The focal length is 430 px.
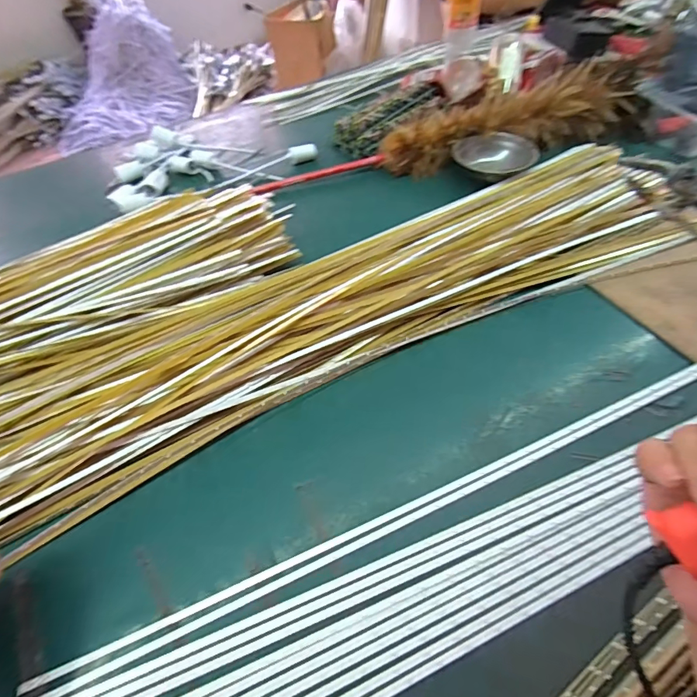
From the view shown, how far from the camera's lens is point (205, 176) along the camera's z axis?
0.78 metres

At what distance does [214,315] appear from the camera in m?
0.51

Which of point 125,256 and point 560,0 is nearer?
point 125,256

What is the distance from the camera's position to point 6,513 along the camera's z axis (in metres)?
0.39

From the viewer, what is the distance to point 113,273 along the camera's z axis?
54.3cm

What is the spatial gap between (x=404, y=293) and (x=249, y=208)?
0.893ft

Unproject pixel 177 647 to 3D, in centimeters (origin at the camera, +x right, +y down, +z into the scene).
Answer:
(-13.5, 23.5, 33.7)

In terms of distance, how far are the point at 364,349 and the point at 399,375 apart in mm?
50

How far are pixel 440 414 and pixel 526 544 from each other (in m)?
0.14

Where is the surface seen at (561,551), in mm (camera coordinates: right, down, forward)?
(176, 168, 354)

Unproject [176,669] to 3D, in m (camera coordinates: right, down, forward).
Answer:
(-0.132, 0.247, 0.329)

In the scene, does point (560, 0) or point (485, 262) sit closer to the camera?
point (485, 262)

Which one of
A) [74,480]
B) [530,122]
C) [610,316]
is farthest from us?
[530,122]

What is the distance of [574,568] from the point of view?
0.35 meters

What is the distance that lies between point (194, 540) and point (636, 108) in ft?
2.99

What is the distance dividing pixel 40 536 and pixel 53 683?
0.375ft

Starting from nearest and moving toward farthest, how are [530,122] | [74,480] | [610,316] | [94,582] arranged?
1. [94,582]
2. [74,480]
3. [610,316]
4. [530,122]

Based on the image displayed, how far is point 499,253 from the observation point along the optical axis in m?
0.56

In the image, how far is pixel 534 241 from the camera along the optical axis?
1.868 feet

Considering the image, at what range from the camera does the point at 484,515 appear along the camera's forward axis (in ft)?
1.23

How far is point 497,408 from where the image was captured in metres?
0.44

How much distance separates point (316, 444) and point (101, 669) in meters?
0.24

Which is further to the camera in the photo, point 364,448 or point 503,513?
point 364,448
